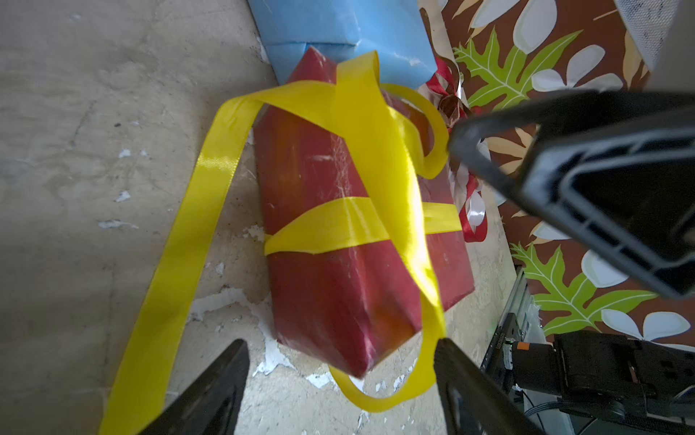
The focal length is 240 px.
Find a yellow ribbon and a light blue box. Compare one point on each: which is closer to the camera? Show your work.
Yellow ribbon: at (146, 360), depth ≈ 10.7 cm
Light blue box: at (348, 28), depth ≈ 14.0 cm
Compare the depths: 10.7 < 14.0
Closer to the camera: yellow ribbon
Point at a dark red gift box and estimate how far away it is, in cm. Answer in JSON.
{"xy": [346, 295], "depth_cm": 10.0}
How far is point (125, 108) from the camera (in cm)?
12.0
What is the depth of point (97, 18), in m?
0.120
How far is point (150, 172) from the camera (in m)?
0.122
